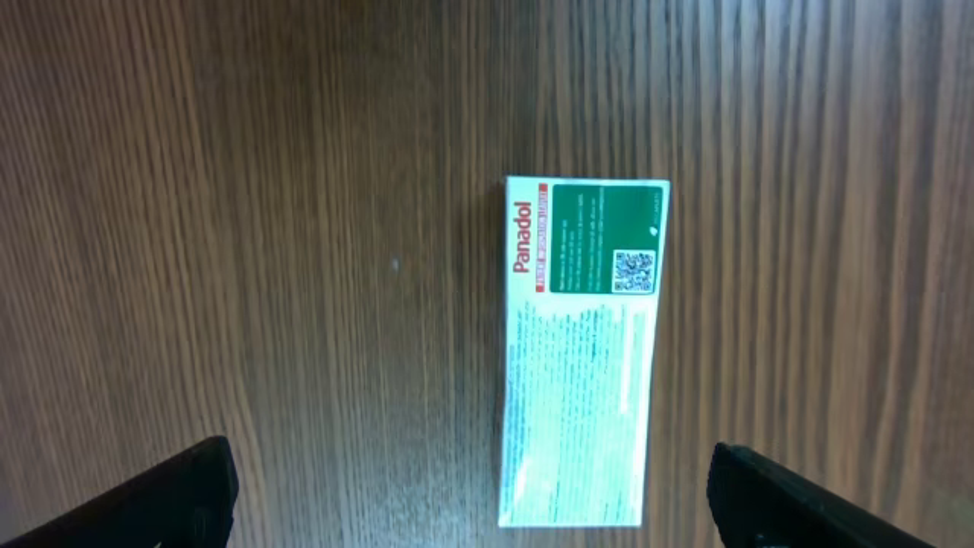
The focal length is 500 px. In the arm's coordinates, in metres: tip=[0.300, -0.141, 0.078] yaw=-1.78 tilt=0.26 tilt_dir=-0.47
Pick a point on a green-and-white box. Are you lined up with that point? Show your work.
Green-and-white box: pixel (586, 223)
Spot straight below the gripper: (467, 324)
Offset right in the picture ≈ 0.037 m
Offset up in the picture ≈ 0.039 m
Picture right, in the arm's axes = (cos(yaw), sin(yaw)) = (cos(-1.78), sin(-1.78)) = (-0.208, -0.978)
Picture up, in the arm's axes = (-sin(yaw), cos(yaw)) = (0.978, -0.208)
Move = offset right * picture right + offset up * picture up = 0.037 * (-0.208, -0.978) + 0.039 * (0.978, -0.208) = (0.030, -0.044) m
Goal = tip + move = (0.300, -0.141) + (0.030, -0.044) = (0.330, -0.185) m
Length of the move = sqrt(0.030^2 + (-0.044)^2) = 0.053 m
Lined up (within 0.02 m)? 0.053 >= 0.02, so no
